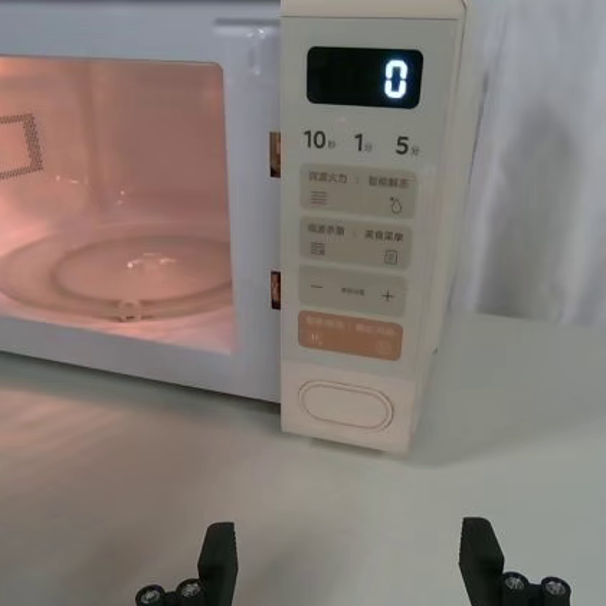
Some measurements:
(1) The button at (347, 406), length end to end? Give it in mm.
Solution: 57 mm
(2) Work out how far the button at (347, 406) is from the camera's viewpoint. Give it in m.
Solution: 0.340 m
